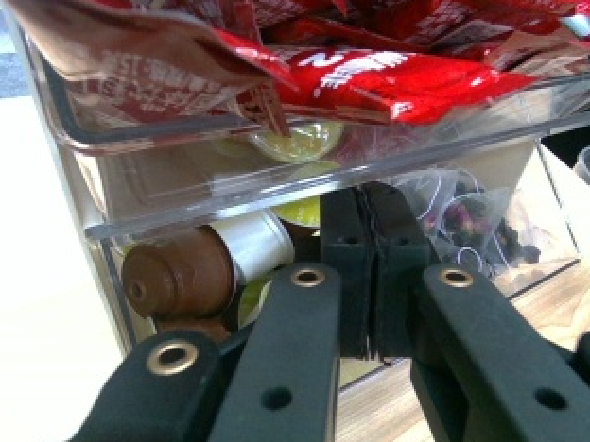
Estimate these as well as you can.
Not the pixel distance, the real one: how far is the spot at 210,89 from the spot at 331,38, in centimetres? Approximately 3.7 centimetres.
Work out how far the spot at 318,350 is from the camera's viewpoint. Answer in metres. Approximately 0.059 metres.
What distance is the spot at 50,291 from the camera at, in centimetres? Approximately 25.9 centimetres.
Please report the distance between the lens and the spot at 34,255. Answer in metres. Approximately 0.273 metres.
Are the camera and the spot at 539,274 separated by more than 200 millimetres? Yes.
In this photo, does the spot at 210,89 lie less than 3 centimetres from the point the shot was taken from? No.
